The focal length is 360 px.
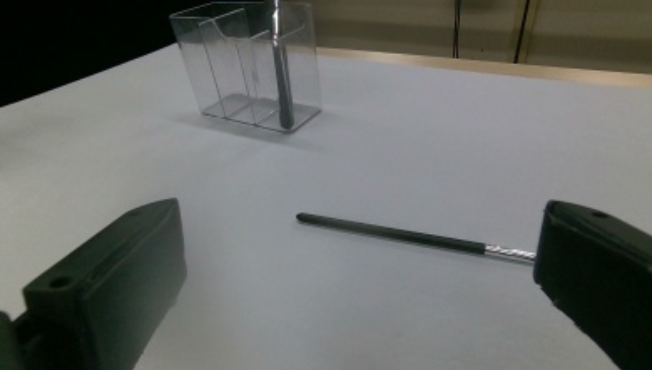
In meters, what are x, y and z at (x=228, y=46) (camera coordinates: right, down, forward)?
(-0.084, -0.120, 0.312)

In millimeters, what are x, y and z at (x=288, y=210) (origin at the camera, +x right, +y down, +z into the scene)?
(-26, 17, 249)

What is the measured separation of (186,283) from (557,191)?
0.778 ft

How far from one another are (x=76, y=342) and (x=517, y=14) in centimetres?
154.3

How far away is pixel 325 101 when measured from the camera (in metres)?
0.386

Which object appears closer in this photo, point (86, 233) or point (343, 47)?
point (86, 233)

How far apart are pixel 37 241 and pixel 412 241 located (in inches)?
9.95

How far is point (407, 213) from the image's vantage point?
23.3cm

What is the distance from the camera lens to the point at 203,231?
0.240 metres

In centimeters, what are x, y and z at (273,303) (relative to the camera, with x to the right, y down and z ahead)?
(-2.7, 6.2, 18.9)

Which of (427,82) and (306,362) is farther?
(427,82)

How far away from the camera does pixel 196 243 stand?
0.762 ft

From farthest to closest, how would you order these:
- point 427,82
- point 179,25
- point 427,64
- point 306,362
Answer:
point 427,64 → point 427,82 → point 179,25 → point 306,362

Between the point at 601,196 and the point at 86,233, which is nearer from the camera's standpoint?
the point at 601,196

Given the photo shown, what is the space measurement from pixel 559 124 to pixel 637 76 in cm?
20.9

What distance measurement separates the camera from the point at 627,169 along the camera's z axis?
0.245 meters

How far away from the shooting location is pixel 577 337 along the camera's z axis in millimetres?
157

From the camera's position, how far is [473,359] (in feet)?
0.508

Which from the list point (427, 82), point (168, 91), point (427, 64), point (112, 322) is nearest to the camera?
point (112, 322)

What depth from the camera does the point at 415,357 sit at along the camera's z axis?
6.24 inches

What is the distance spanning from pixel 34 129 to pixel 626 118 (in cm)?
59.0

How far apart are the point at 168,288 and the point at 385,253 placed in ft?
0.485

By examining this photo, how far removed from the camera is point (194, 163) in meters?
0.312
